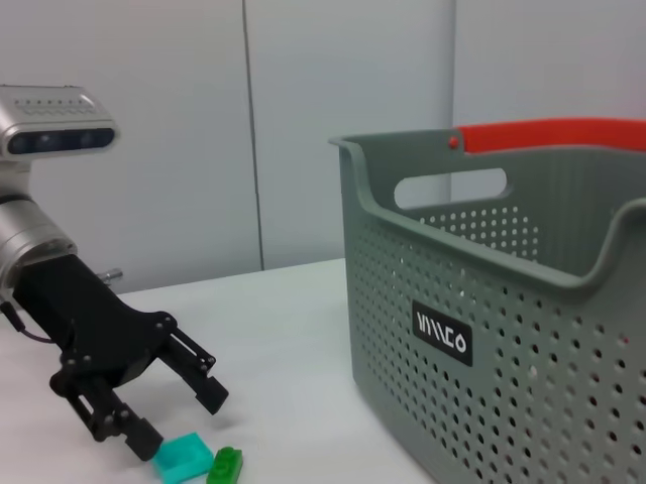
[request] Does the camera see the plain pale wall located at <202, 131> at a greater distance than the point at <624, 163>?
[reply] yes
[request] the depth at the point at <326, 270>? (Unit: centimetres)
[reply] 77.9 centimetres
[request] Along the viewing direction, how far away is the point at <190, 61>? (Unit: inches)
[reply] 29.2 inches
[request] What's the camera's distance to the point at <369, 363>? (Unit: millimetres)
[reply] 433 millimetres
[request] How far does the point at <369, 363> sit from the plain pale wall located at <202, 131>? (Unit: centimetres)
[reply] 44.6 centimetres
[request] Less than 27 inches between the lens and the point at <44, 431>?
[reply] yes
